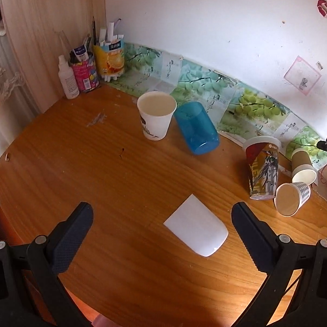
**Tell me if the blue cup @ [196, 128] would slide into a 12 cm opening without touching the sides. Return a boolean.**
true

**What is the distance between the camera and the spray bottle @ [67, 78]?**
roughly 34.9 cm

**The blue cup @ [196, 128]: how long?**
roughly 11.3 cm

